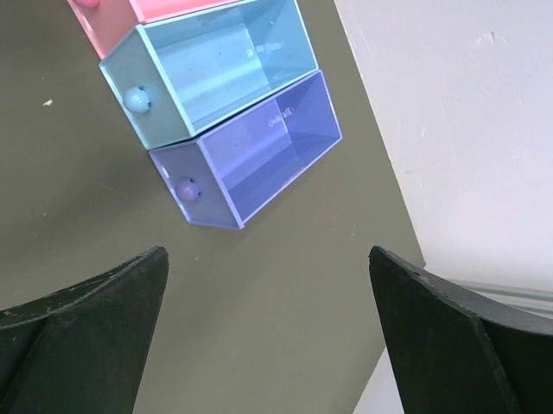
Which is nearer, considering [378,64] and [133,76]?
[133,76]

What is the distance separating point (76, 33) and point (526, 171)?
54.5 cm

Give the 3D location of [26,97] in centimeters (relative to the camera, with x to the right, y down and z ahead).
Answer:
(-17.0, -7.6, 22.7)

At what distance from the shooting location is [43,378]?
0.225 ft

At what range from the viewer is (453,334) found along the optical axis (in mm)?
81

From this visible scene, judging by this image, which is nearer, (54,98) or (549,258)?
(54,98)

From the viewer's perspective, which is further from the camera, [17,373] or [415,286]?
[415,286]

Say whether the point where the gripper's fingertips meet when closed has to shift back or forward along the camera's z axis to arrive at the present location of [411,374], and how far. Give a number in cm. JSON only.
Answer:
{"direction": "back", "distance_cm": 4.5}

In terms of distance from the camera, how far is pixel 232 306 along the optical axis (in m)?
0.346

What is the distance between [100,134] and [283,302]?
0.852 feet

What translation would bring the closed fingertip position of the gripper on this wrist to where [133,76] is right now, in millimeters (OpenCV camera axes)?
(-96, -114, 85)

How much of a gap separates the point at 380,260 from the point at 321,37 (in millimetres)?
409

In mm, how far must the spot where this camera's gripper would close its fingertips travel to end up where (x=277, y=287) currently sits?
251

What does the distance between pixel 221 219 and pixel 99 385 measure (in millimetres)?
183

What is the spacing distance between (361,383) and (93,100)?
50.6 centimetres

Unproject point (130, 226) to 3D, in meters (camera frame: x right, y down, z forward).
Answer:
(-0.119, 0.013, 0.275)

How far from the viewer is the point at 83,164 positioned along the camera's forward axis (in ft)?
0.824

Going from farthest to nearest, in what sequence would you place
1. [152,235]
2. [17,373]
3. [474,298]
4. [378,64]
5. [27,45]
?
[378,64] > [152,235] > [27,45] > [474,298] > [17,373]

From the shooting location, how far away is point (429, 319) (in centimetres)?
9.2

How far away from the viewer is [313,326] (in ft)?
1.418

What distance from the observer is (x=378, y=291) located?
5.43 inches

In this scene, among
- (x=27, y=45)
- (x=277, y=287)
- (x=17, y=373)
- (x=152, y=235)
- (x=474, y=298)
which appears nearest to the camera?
(x=17, y=373)

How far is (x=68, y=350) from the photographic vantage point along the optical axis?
0.252ft

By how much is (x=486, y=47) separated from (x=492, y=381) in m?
0.465

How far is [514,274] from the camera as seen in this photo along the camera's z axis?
569mm

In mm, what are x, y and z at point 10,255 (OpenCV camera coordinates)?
(-175, 30, 221)

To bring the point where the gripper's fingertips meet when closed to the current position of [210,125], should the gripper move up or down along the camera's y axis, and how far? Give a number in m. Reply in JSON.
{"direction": "up", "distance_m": 0.080}
